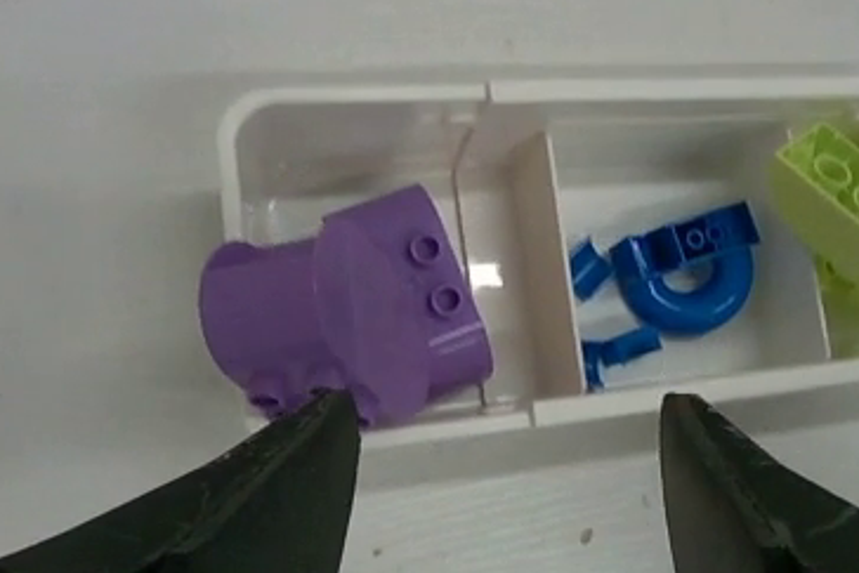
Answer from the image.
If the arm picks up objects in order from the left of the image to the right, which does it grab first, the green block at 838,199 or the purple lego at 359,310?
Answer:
The purple lego.
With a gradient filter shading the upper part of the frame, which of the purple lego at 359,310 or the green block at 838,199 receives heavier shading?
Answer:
The green block.
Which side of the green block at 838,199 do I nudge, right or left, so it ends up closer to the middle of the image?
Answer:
Right.
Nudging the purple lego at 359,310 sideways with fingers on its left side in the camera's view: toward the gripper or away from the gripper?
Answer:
Toward the gripper.
